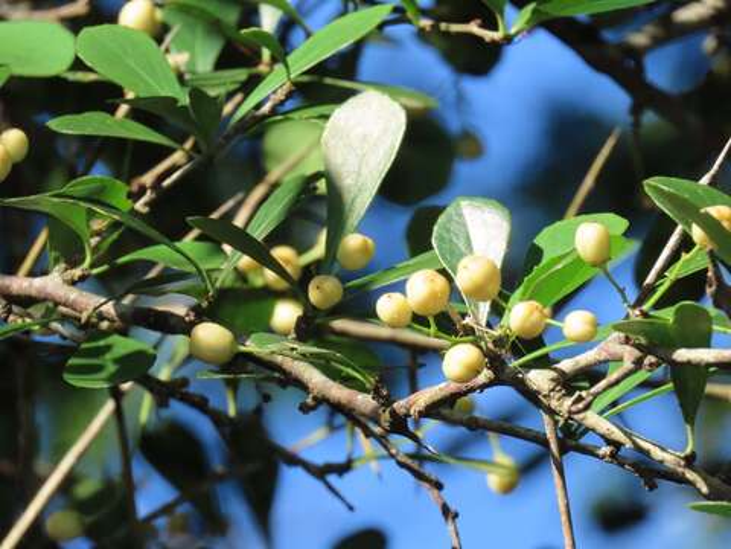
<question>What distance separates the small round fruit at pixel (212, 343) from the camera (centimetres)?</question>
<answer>Estimated at 31.4 cm.</answer>
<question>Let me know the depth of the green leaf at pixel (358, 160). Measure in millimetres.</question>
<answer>The camera is 322 mm from the green leaf at pixel (358, 160).</answer>
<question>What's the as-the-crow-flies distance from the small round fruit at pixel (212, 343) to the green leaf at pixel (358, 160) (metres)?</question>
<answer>Around 0.036 m.</answer>
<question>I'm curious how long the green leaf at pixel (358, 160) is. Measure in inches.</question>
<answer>Roughly 1.1 in at its longest.</answer>
